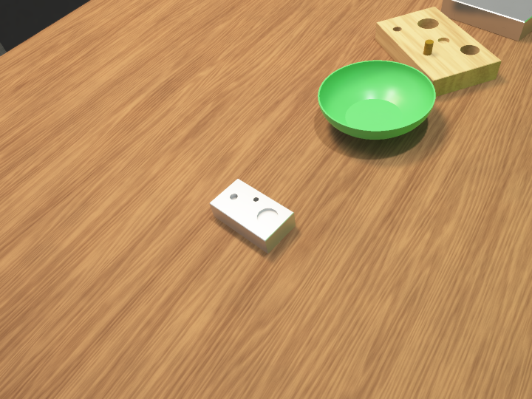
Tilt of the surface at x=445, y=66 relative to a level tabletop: 0°
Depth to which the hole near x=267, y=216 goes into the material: 0.3 centimeters
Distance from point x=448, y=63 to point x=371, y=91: 8.0 centimeters
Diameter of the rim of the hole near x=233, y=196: 0.7 centimeters
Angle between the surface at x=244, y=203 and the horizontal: 0°
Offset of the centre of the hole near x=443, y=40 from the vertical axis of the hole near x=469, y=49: 3.1 centimeters
